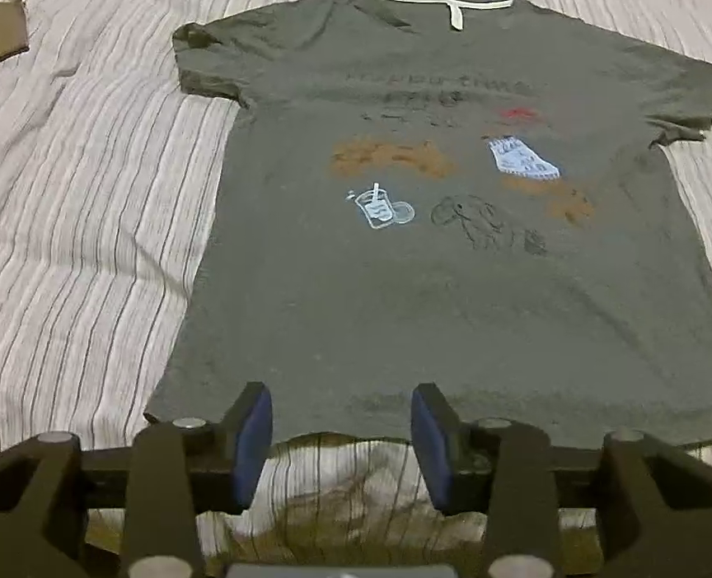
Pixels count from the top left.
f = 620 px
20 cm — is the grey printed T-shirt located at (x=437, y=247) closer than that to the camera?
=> nope
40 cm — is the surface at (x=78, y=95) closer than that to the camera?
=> nope
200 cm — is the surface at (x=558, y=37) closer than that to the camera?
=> yep
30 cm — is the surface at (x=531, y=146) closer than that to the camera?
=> nope
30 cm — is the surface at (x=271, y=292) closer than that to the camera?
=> nope
